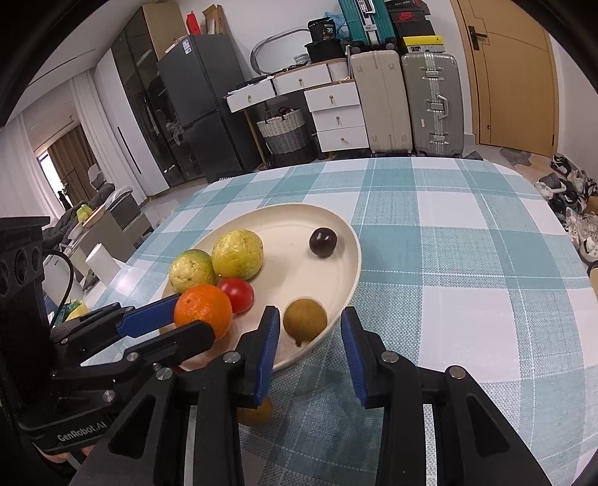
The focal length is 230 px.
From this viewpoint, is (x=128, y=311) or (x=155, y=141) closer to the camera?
(x=128, y=311)

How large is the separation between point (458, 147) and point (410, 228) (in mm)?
1423

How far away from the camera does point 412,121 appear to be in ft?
3.807

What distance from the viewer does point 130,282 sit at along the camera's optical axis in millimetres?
298

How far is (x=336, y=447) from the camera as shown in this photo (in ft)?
0.327

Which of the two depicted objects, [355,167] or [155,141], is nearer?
[355,167]

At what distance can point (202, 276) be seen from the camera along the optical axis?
7.62 inches

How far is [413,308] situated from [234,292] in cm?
14.0

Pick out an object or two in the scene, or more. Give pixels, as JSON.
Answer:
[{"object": "small brown fruit", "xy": [256, 411]}, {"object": "brown round fruit", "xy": [305, 320]}]

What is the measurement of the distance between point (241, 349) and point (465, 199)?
0.918 feet

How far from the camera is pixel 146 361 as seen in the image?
85 millimetres

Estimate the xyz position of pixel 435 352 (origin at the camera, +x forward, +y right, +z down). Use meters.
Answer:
(0.125, 0.082, 0.062)

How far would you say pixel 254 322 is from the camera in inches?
7.06

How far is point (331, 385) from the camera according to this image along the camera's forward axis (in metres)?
0.131

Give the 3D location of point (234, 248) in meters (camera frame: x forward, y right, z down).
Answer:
(0.191, -0.066, -0.008)

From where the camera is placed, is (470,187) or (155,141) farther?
(155,141)

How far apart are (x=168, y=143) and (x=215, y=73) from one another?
1.176m

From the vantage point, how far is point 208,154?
1857 millimetres
